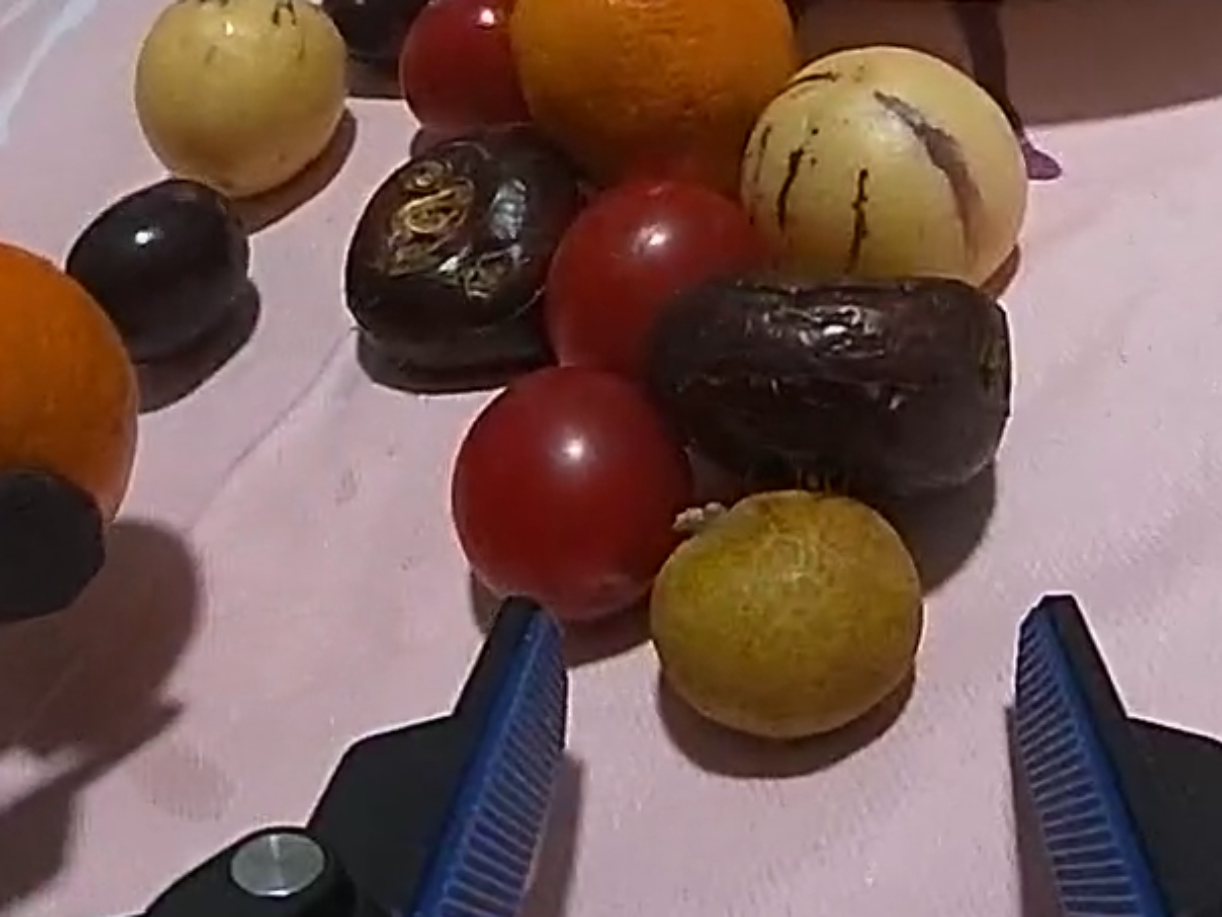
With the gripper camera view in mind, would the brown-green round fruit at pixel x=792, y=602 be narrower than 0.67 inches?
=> No
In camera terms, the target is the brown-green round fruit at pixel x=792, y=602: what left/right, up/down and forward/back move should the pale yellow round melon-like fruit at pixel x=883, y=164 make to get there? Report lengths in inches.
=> left: 0.5 / down: 1.9 / back: 1.4
